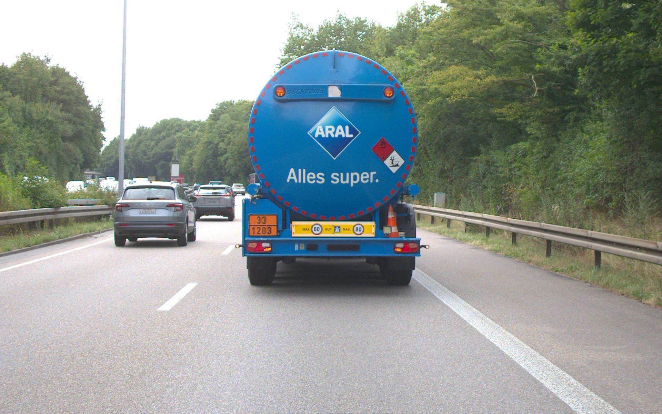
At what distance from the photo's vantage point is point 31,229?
30898mm

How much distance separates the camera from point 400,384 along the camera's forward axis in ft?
29.9

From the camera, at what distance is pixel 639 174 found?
30871mm

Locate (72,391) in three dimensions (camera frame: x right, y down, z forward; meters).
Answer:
(-1.87, 1.36, 8.59)

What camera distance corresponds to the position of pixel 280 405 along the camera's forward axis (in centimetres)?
825

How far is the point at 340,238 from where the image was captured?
15.5 meters

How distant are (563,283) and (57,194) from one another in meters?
18.2

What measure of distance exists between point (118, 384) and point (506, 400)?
295 cm

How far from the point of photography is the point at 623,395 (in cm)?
872

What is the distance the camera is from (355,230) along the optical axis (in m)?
15.5

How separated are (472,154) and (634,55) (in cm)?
2555

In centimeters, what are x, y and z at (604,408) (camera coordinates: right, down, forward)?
(193, 143, 824)

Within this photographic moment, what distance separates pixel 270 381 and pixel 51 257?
1596cm

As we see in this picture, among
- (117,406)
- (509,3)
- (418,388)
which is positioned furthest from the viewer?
(509,3)

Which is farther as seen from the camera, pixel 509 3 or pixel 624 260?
pixel 509 3

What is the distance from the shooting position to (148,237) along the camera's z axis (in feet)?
90.7

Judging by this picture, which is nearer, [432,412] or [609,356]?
[432,412]

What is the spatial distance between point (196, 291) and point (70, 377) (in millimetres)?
7643

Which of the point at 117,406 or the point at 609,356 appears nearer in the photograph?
the point at 117,406

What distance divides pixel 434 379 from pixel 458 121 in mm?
47175

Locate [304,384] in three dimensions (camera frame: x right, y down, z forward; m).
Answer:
(-0.18, 1.38, 9.01)

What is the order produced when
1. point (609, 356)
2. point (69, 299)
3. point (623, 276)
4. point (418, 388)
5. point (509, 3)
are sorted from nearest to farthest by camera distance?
point (418, 388) → point (609, 356) → point (69, 299) → point (623, 276) → point (509, 3)

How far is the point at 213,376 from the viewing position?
9.43m
